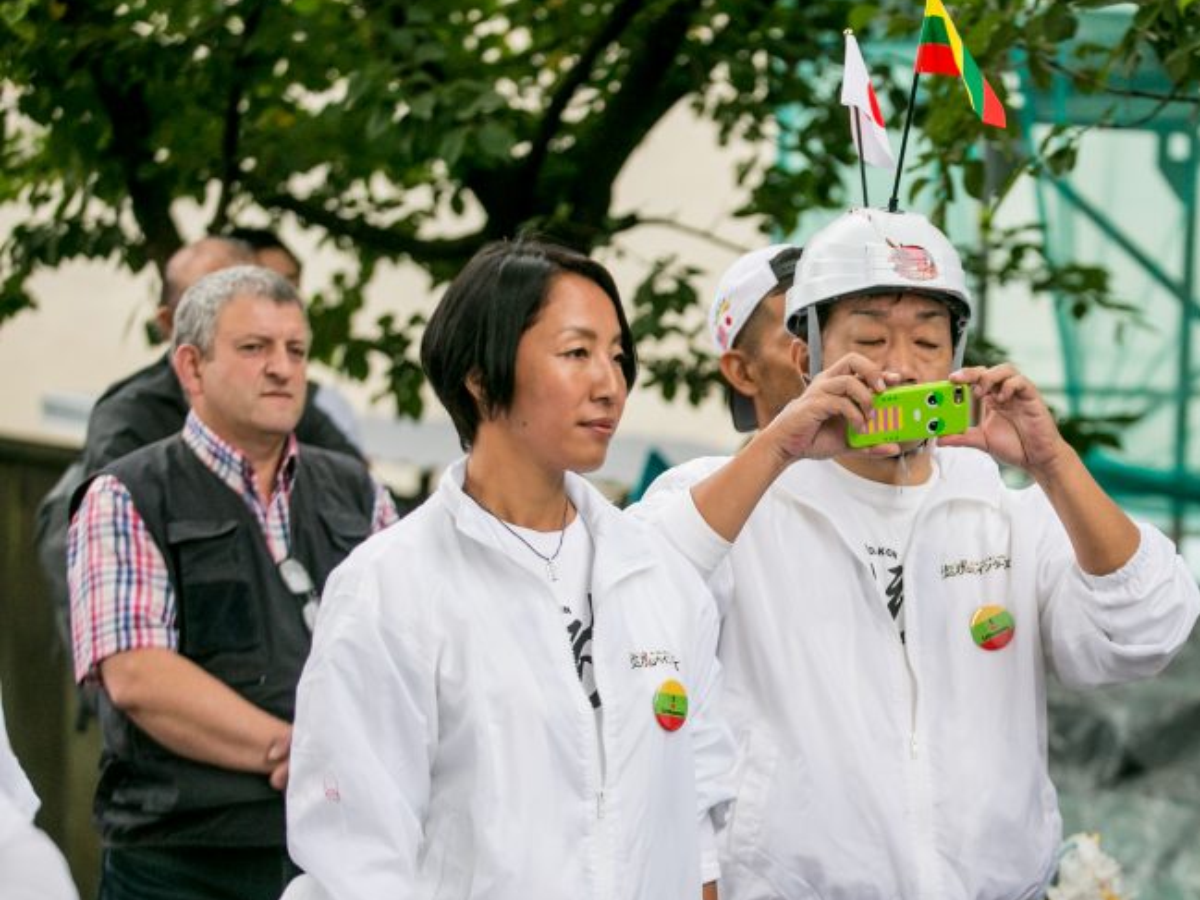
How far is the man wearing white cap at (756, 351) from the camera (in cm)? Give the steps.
Edge pixels: (756, 250), (754, 432)
Physical size ≈ 34.5 cm
Size in pixels = √((756 − 754)² + (432 − 250)²) = 182 px
Focal length ≈ 2360 px
Depth = focal length × physical size / size in pixels = 2360 × 34.5 / 182 = 447.4 cm
